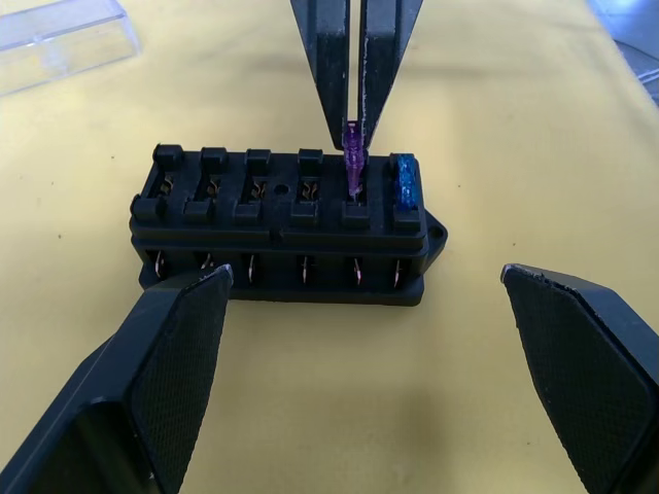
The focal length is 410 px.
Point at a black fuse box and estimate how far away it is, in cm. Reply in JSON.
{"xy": [273, 215], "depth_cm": 12.5}
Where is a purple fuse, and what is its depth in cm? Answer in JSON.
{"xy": [353, 144], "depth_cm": 11.8}
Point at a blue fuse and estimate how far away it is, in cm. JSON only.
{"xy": [406, 184], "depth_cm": 12.3}
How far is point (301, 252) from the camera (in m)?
0.123
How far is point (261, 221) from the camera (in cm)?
12.2
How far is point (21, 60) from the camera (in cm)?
21.1
